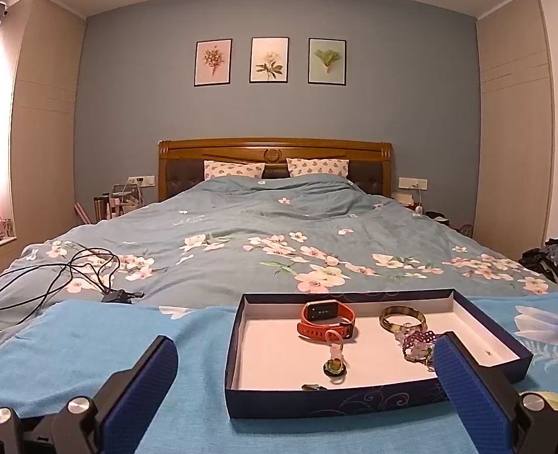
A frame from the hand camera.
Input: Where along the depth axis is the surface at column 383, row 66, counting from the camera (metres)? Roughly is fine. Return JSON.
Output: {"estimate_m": 2.26}
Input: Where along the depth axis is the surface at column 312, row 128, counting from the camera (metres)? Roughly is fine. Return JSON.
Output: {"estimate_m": 2.39}
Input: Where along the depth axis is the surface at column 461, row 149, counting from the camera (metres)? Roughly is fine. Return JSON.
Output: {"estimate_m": 2.36}
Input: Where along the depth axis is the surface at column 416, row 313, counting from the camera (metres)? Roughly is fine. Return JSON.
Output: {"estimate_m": 0.39}
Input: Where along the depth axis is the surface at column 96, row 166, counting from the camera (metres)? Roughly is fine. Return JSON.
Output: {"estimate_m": 2.48}
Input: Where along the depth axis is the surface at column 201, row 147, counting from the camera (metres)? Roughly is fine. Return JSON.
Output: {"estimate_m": 2.36}
